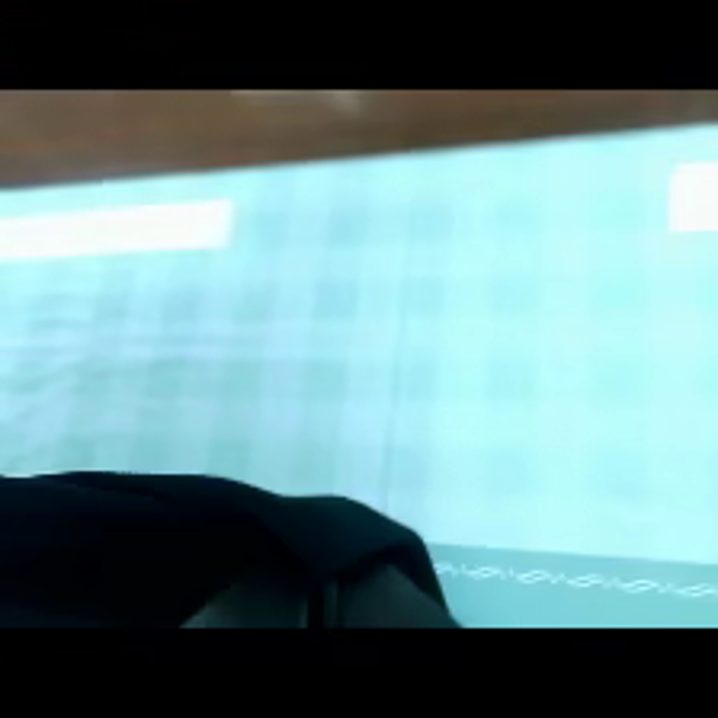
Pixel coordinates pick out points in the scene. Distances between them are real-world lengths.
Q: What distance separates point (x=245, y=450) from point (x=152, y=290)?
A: Estimated: 0.206 m.
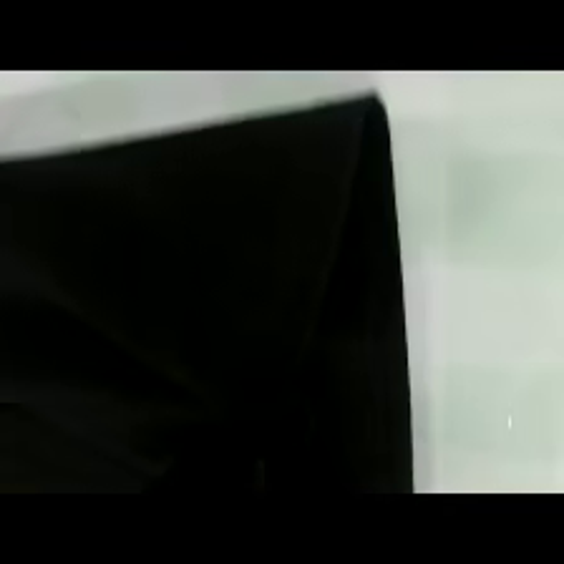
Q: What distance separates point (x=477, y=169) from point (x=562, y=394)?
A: Estimated: 0.092 m.
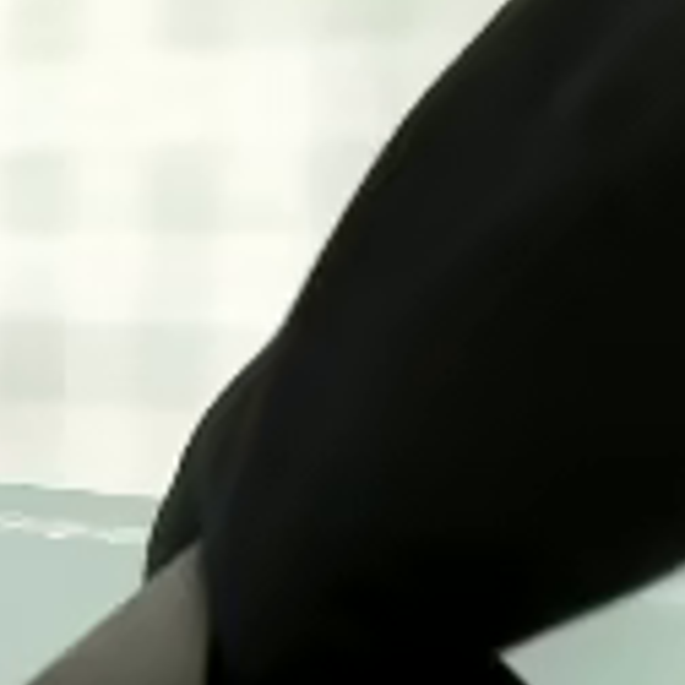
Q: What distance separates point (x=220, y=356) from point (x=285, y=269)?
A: Estimated: 0.051 m.
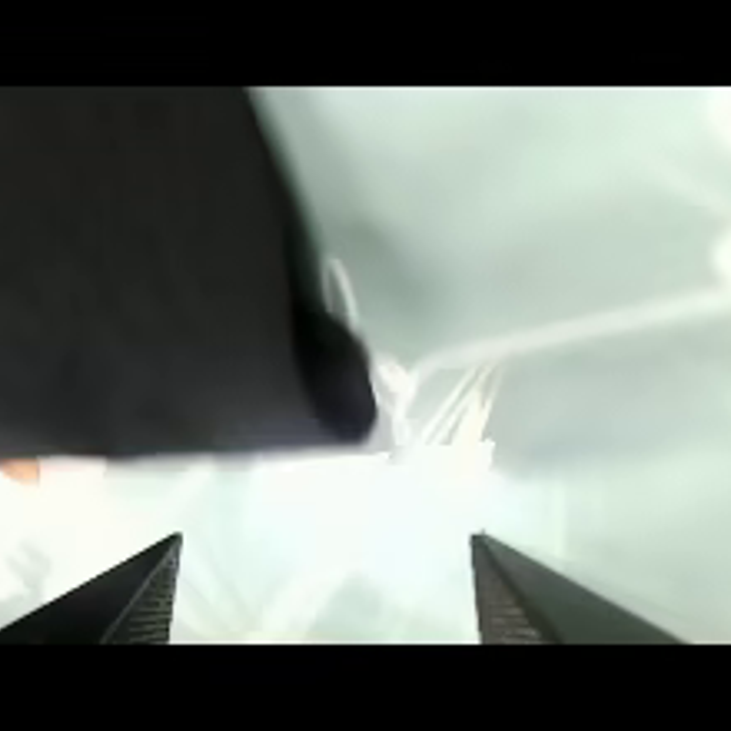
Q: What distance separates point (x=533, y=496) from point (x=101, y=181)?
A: Estimated: 0.135 m.
